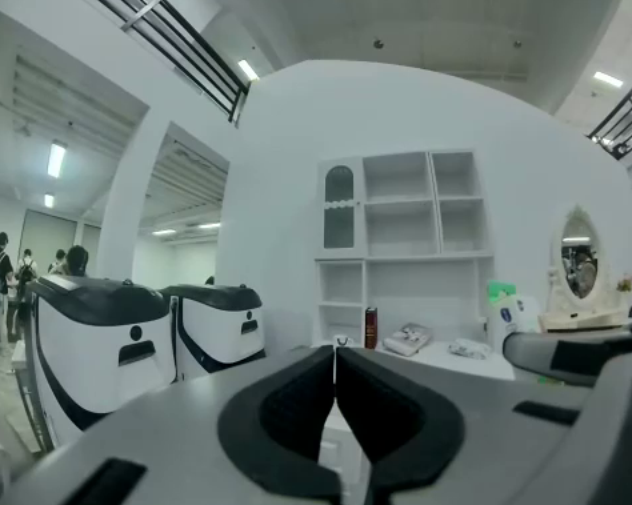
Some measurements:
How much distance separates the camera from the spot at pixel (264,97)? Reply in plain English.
Seen from the camera, the spot at pixel (264,97) lies at a depth of 2.10 m.

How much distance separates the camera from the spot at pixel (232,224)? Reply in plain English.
Seen from the camera, the spot at pixel (232,224) lies at a depth of 1.93 m.

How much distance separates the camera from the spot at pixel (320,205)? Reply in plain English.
Seen from the camera, the spot at pixel (320,205) lies at a depth of 1.25 m.

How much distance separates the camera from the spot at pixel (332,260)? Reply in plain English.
Seen from the camera, the spot at pixel (332,260) lies at a depth of 1.17 m.

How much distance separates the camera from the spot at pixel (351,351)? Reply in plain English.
Seen from the camera, the spot at pixel (351,351) lies at a depth of 0.10 m.

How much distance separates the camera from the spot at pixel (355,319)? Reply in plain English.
Seen from the camera, the spot at pixel (355,319) lies at a depth of 1.31 m.

